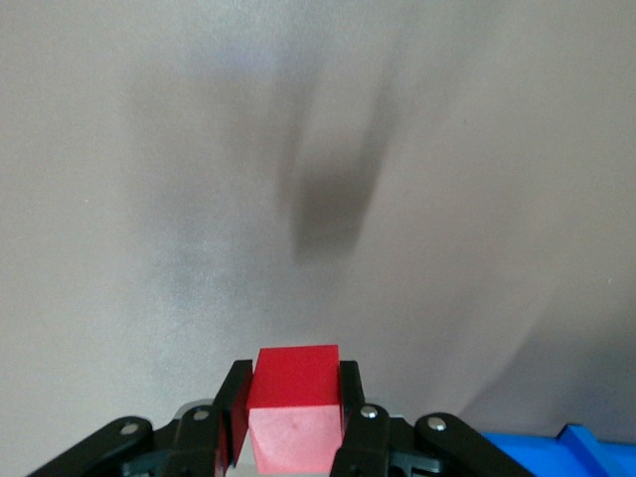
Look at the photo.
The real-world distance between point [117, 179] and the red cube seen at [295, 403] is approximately 14.5 cm.
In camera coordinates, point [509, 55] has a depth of 19.6 cm.
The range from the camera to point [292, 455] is 14.5 cm.
